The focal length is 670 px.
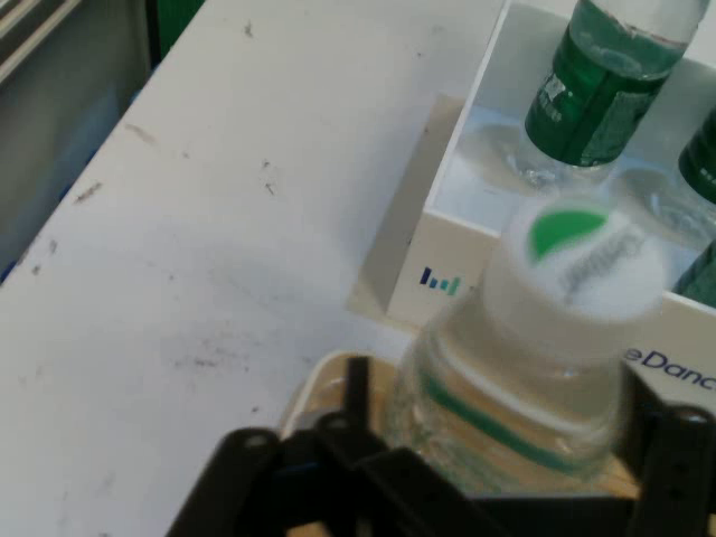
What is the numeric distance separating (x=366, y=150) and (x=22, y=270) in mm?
208

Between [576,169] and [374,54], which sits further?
[374,54]

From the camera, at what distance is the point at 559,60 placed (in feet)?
1.22

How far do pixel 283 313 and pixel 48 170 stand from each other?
0.56 m

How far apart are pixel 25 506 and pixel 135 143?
0.699 ft

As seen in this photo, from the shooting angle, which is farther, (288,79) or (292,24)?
(292,24)

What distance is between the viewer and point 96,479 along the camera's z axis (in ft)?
0.92

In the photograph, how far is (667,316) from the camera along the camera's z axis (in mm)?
290

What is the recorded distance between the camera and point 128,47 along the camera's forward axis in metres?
0.89

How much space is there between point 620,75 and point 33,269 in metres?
0.31

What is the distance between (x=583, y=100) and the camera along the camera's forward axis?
366 millimetres

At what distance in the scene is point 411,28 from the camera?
521 millimetres

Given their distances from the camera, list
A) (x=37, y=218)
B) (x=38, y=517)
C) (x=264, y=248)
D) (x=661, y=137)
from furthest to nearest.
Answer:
(x=37, y=218) → (x=661, y=137) → (x=264, y=248) → (x=38, y=517)

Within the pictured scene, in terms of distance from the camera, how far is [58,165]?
800 millimetres

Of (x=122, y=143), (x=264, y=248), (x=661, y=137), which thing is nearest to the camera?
(x=264, y=248)

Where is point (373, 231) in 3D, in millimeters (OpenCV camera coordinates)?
(8, -21, 388)

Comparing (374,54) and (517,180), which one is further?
(374,54)

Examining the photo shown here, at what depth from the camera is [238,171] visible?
400 mm

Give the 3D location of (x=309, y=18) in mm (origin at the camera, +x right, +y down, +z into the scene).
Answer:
(-37, -186, 508)

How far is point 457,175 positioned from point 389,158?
4.3 centimetres

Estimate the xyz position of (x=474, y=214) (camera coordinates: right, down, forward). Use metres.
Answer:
(0.070, -0.032, 0.405)

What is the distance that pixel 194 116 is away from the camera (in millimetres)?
423

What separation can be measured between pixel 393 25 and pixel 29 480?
398 mm
